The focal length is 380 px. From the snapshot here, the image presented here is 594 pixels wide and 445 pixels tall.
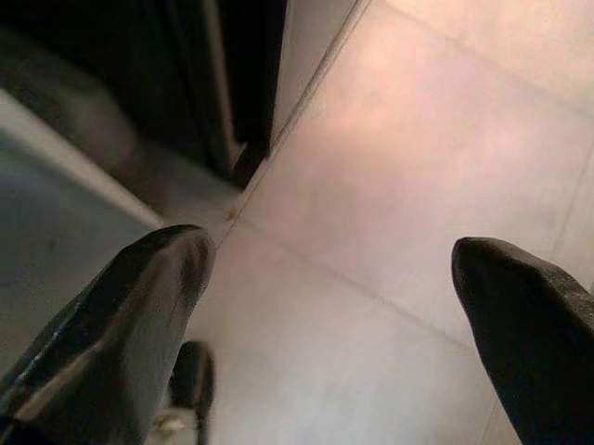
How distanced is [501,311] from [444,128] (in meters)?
0.762

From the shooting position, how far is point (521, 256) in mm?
80

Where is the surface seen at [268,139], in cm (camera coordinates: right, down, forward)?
(-4.1, -11.4, 54.5)

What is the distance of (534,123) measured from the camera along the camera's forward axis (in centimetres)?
80.6

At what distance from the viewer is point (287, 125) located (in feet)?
2.349

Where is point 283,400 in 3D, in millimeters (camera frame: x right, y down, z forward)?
(-23, 300, 618)

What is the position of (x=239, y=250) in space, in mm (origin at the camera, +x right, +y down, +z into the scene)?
(-100, 57, 659)

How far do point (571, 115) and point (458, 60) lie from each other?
27.6cm

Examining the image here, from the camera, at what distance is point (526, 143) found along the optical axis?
2.594 feet

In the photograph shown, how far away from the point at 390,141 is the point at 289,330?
40.9 cm

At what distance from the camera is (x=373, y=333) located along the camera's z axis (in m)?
0.651

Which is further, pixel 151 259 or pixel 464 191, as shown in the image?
pixel 464 191

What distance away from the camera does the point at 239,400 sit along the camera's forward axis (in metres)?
0.611

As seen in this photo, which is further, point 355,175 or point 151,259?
point 355,175

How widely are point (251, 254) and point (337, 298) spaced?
17.0cm

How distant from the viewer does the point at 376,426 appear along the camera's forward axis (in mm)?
620

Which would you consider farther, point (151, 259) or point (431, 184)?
point (431, 184)

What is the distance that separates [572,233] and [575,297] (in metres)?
0.830

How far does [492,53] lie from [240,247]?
0.693 meters

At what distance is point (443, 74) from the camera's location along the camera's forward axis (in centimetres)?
80.1

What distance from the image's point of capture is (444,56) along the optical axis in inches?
31.95
